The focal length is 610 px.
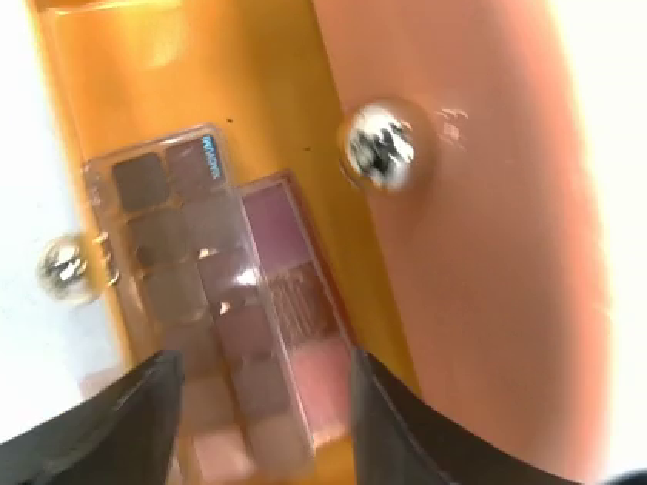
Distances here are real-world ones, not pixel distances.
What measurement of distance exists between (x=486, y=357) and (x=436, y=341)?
0.067ft

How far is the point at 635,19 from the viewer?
0.357 feet

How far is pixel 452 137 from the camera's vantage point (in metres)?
0.13

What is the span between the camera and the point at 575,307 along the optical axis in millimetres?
109

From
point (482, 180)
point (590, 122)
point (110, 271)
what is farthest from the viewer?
point (110, 271)

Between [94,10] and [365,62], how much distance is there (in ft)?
0.44

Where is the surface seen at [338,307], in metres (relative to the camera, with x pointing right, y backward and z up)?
(0.006, -0.241, -0.026)

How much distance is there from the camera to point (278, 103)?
0.824 ft

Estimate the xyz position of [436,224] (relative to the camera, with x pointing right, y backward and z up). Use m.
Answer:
(0.026, -0.143, 0.004)

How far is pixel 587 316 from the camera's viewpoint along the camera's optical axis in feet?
0.36

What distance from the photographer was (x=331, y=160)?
0.833 feet

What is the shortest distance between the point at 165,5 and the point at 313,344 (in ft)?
0.48

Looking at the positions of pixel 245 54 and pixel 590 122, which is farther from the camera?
pixel 245 54

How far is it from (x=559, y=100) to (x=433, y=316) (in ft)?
0.22

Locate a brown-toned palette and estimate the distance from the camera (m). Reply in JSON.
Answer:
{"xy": [184, 265], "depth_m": 0.220}

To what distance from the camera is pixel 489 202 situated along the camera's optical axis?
0.406ft

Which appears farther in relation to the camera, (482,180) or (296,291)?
(296,291)

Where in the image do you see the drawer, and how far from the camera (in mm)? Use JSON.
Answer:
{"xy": [244, 65], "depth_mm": 250}

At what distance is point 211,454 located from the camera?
21.2 centimetres
